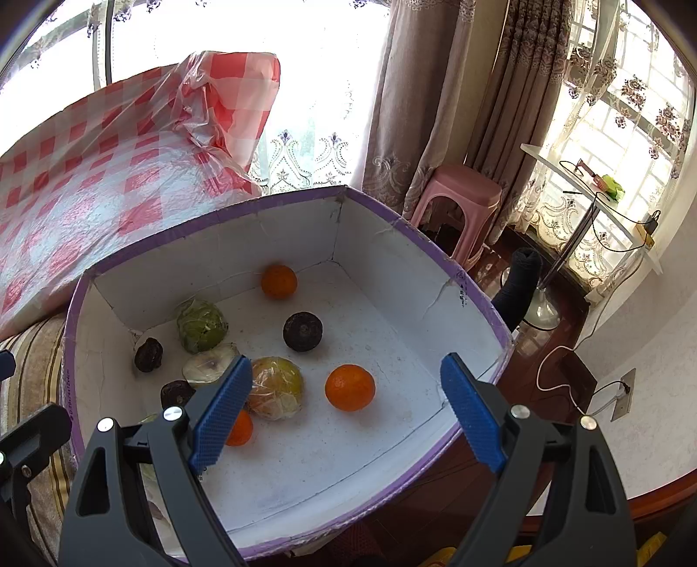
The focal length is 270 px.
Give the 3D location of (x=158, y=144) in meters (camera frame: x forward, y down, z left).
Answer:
(0.360, -0.270, 0.358)

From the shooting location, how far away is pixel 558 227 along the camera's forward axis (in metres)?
1.204

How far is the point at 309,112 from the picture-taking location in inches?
34.25

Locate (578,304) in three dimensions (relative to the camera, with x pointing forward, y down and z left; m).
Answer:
(1.181, 0.106, -1.407)

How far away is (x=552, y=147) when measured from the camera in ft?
3.015

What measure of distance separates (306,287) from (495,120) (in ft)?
4.297

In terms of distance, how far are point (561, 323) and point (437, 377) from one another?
54.14 inches

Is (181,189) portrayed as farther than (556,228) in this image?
No

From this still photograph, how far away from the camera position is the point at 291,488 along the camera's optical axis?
18.0 centimetres

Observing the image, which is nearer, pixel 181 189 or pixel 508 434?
pixel 508 434

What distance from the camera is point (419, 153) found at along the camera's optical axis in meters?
0.934

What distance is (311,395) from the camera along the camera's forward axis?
242 millimetres

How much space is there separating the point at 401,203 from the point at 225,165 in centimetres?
95.4

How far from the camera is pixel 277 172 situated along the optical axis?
1.040 m

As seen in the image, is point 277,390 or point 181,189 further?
point 181,189

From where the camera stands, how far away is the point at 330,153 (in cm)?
104.0

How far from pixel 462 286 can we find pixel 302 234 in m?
0.186

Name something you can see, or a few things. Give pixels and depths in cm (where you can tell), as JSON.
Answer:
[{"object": "pink plastic stool", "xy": [461, 196], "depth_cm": 91.4}, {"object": "dark glossy floor", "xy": [566, 313], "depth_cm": 117.1}, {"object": "window", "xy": [209, 26]}]
